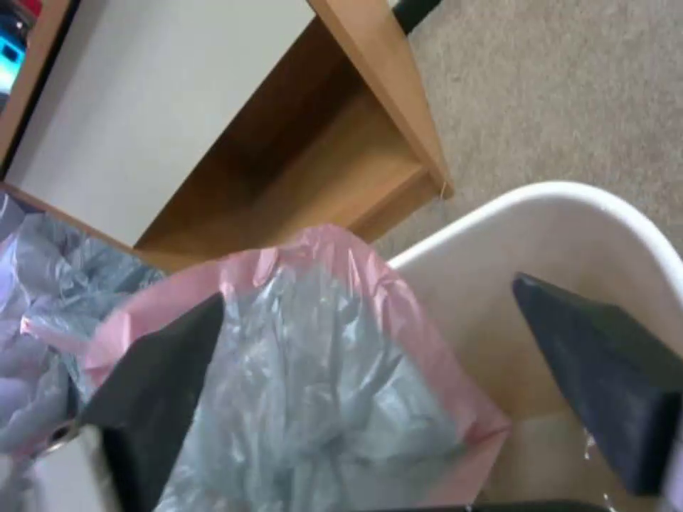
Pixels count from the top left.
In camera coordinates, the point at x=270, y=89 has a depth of 729 millimetres.
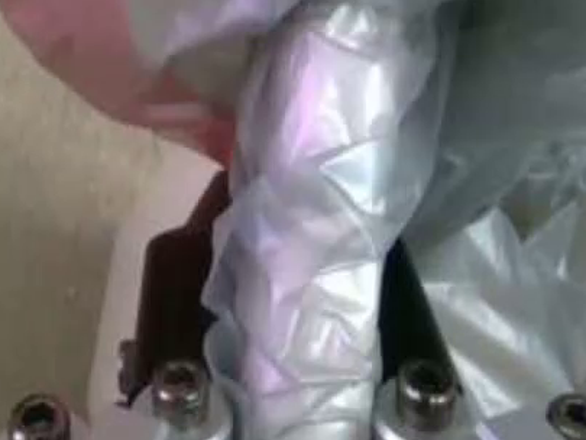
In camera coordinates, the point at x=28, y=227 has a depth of 377 millimetres.
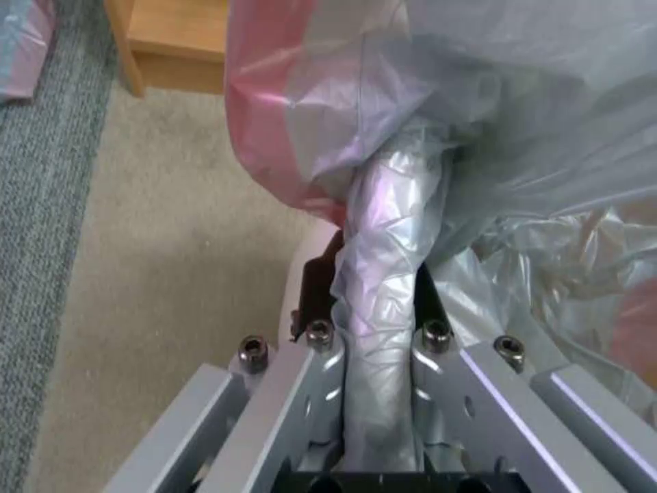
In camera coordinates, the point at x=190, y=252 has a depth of 389 millimetres.
